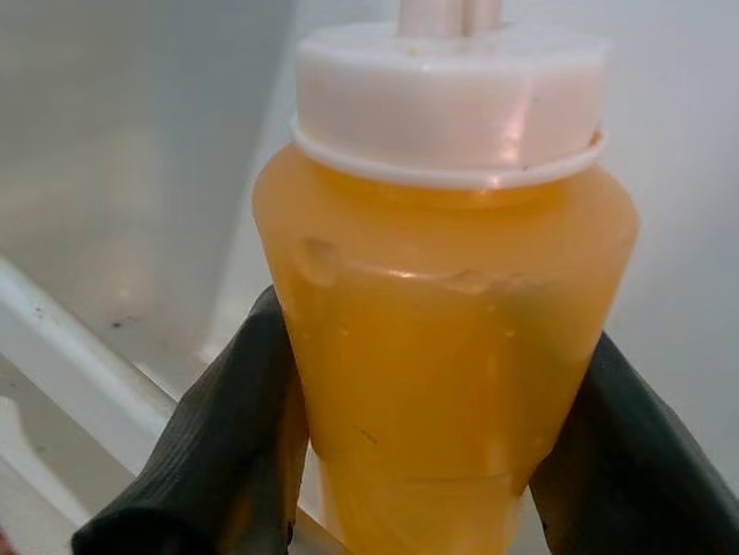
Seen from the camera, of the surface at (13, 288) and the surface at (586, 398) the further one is the surface at (13, 288).
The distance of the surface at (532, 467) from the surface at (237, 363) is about 4.7 cm.
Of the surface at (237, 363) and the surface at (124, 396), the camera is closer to the surface at (237, 363).
